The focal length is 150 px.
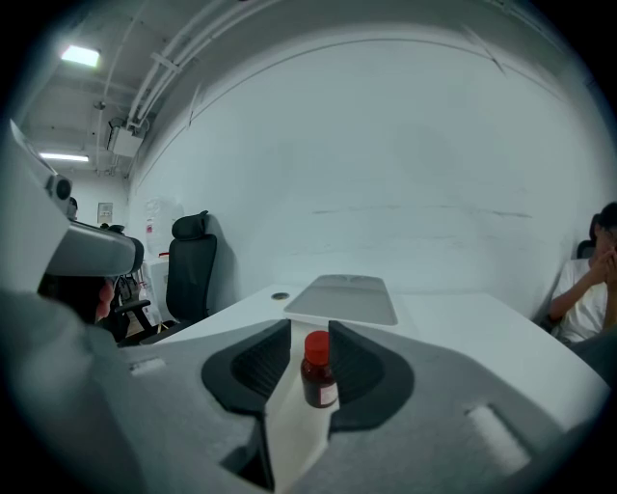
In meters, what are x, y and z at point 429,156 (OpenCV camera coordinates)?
(0.446, -0.333, 0.402)

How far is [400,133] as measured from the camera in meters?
0.426

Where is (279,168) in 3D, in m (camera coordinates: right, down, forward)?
(-0.141, -0.354, 0.610)

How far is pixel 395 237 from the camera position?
0.481 m

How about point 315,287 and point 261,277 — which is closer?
point 315,287

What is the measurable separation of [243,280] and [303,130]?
80.3 centimetres

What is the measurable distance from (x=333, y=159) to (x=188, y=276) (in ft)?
3.217

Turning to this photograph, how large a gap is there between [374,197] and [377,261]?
239mm

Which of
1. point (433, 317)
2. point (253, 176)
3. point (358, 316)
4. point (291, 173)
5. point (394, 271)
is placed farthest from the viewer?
point (253, 176)

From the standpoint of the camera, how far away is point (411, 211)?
1.486 ft

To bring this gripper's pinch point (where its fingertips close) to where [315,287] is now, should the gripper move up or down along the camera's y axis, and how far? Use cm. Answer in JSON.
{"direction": "down", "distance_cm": 5.6}

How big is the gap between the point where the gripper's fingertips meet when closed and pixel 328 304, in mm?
194

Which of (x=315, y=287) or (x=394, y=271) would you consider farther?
(x=394, y=271)

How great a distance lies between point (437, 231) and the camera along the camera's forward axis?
42.4 centimetres

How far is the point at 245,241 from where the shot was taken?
71.0 centimetres

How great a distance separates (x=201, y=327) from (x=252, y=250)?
0.443m

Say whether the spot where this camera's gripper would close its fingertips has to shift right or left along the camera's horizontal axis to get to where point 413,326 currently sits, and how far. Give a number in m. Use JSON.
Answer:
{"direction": "right", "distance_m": 0.265}

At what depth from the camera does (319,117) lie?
524 millimetres

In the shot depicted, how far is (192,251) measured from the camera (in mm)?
725

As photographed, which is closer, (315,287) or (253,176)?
(315,287)

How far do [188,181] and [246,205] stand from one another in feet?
2.350

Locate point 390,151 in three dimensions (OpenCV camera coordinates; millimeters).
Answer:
(305, -354, 451)

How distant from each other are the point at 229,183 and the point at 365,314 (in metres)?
0.869

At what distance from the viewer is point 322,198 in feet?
1.838

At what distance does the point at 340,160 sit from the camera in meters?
0.520

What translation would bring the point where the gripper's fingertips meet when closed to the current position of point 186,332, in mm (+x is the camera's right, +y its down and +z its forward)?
(-305, 166, 163)

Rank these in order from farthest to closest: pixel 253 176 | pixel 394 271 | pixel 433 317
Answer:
pixel 253 176
pixel 394 271
pixel 433 317
